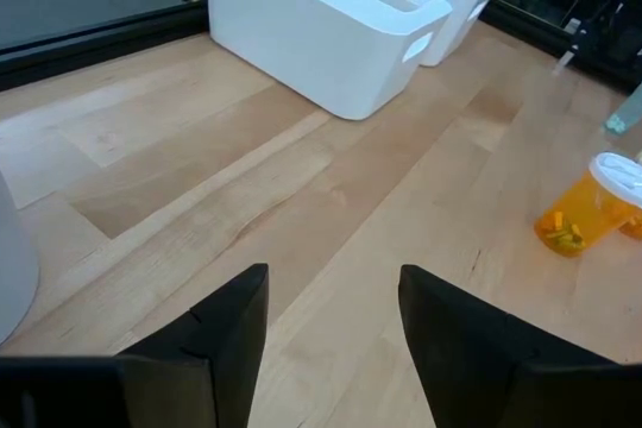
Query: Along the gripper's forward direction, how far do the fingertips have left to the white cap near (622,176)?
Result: 14.0 cm
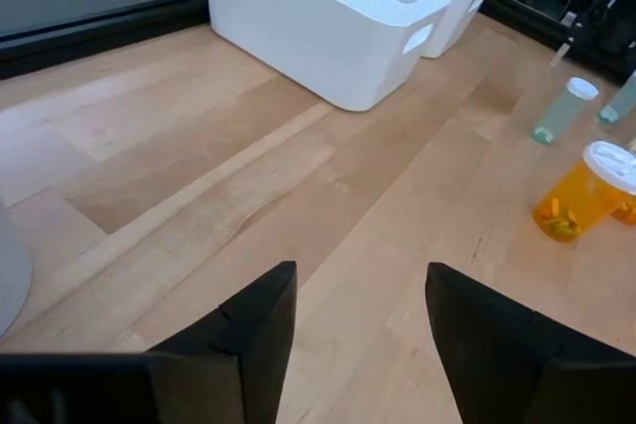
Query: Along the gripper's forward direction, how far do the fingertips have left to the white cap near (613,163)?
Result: 14.9 cm
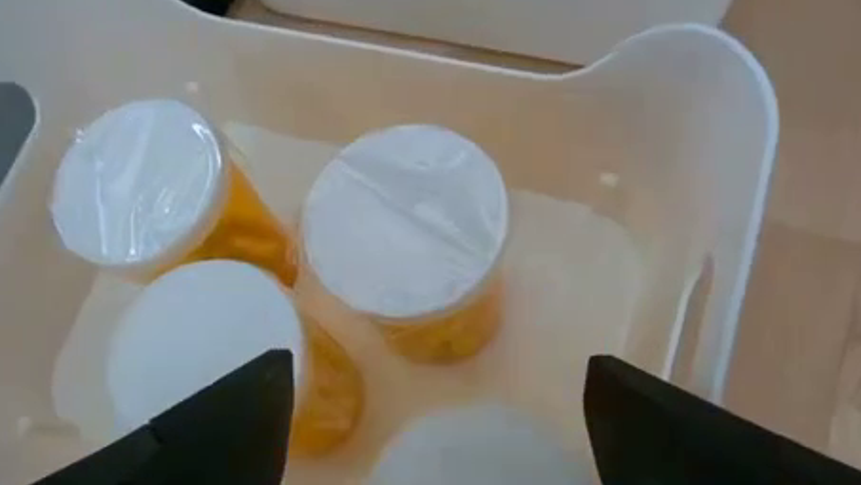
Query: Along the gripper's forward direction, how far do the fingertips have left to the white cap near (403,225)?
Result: 3.1 cm
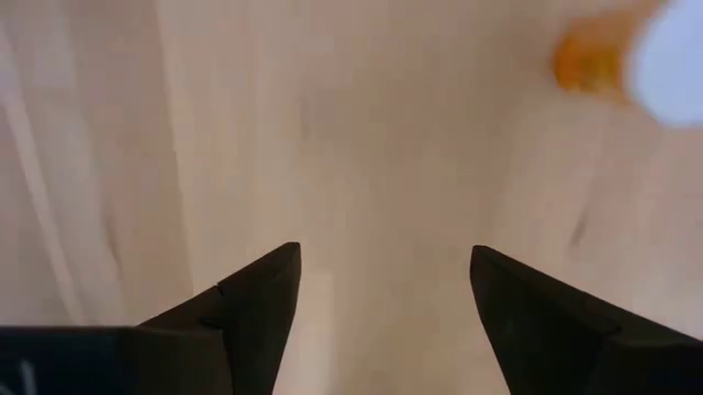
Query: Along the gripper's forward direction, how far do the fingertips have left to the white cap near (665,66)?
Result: 2.5 cm
